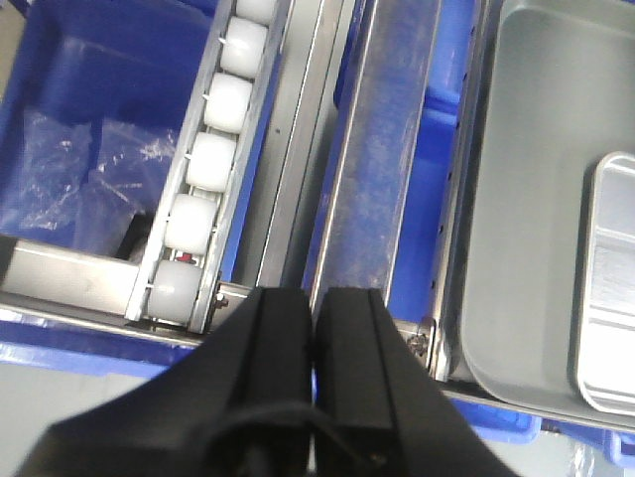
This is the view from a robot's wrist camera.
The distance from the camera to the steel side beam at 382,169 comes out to 273 mm.
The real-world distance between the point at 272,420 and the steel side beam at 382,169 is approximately 218 mm.
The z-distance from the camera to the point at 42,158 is 726 mm.
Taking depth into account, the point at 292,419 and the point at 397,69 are 258 mm apart.
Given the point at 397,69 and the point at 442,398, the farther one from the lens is the point at 397,69.
